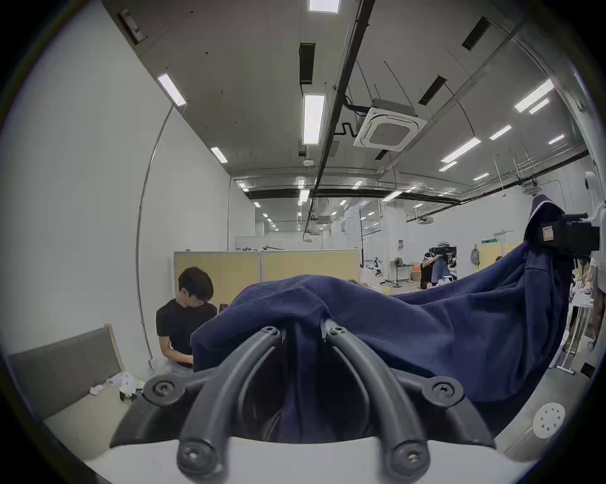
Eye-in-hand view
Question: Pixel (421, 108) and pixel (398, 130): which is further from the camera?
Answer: pixel (421, 108)

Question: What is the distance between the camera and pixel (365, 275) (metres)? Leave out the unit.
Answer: 3.13

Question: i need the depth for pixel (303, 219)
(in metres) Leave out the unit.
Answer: 7.06

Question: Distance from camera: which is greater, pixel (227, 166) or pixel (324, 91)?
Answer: pixel (227, 166)

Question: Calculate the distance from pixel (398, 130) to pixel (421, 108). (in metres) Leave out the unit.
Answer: 2.82

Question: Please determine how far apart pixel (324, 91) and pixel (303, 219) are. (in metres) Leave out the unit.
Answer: 4.64

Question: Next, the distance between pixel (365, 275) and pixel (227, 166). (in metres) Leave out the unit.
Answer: 6.75

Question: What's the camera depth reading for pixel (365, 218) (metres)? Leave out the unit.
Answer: 7.40

